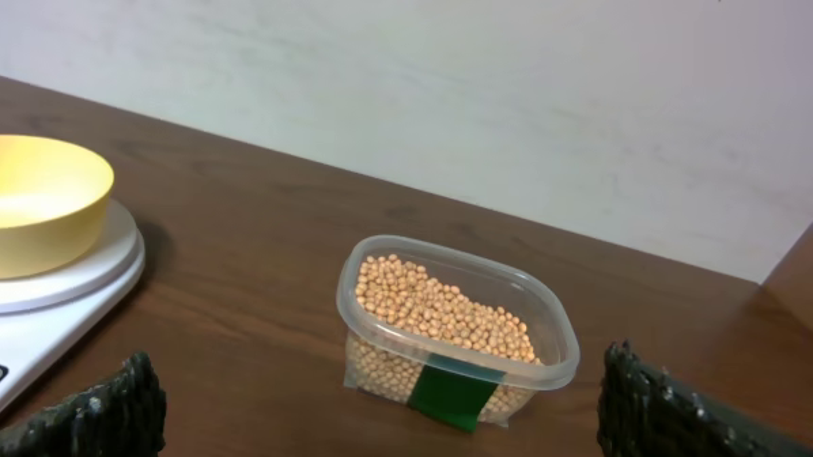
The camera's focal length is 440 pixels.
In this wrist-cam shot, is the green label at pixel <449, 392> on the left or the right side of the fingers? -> Right.
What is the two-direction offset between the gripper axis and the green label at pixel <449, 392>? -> Right: 4.6 centimeters and down: 13.0 centimeters.
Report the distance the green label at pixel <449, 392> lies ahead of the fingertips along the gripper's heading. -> 14.2 centimeters.
